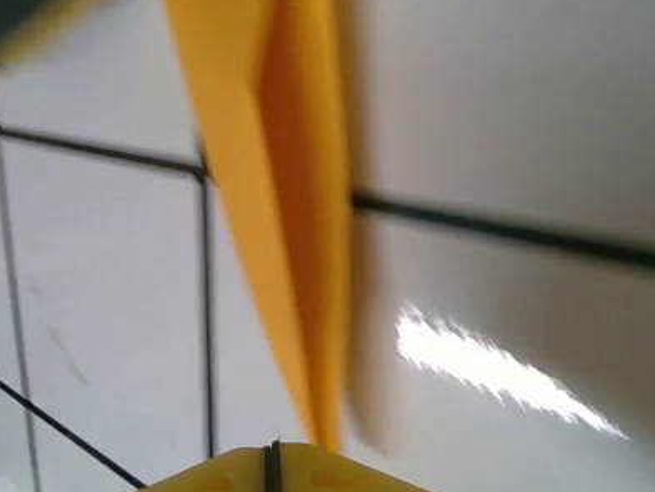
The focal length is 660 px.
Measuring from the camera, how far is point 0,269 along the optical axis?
0.222 meters

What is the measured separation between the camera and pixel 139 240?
0.547 ft

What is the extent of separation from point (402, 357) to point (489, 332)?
0.019m

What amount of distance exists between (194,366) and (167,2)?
0.087 m

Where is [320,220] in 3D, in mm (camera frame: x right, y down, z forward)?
(-1, -5, 122)

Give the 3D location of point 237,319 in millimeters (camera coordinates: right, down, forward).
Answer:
(-21, 17, 150)

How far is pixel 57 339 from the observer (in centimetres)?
20.7

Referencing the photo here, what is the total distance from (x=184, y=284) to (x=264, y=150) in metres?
0.054

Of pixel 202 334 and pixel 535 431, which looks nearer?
pixel 535 431

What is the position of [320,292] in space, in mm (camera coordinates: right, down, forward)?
(-2, 9, 125)

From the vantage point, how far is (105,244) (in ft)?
0.579

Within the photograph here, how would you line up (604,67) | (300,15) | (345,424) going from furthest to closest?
(345,424) > (300,15) > (604,67)

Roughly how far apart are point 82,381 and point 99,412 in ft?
0.038

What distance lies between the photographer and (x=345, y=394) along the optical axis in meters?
0.134

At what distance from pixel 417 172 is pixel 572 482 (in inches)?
2.18

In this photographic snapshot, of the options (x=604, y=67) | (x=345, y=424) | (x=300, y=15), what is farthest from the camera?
(x=345, y=424)

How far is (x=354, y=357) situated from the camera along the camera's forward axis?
131 mm

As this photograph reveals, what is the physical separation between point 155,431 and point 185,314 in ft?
0.139

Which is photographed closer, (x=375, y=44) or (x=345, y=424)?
(x=375, y=44)

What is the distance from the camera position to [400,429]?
128 mm

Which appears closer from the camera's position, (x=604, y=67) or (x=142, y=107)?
(x=604, y=67)

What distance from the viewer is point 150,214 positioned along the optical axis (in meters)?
0.161

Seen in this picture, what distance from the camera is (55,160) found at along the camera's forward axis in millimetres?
183
